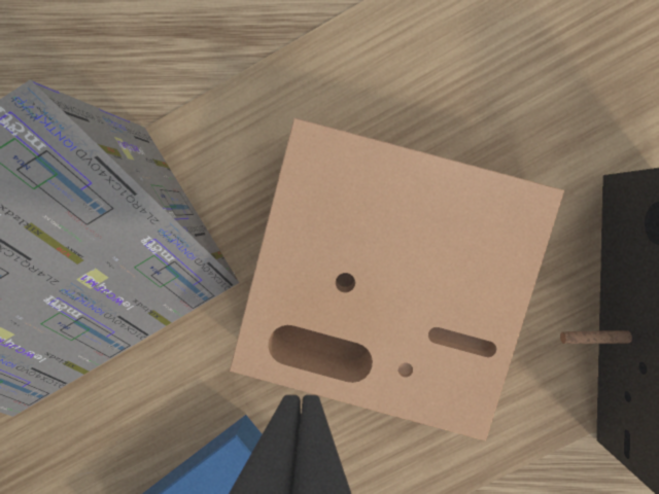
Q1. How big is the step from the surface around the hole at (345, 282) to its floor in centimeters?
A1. 1.6

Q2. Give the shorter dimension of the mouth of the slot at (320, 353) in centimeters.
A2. 1.9

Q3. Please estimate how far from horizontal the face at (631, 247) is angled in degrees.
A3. 90

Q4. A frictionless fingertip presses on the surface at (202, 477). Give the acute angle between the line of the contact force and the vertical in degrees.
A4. 0

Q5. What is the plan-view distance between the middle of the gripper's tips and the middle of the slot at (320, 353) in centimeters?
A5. 0.4

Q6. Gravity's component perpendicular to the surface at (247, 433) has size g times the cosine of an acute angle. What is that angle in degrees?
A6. 90

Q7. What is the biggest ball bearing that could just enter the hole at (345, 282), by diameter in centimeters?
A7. 0.9

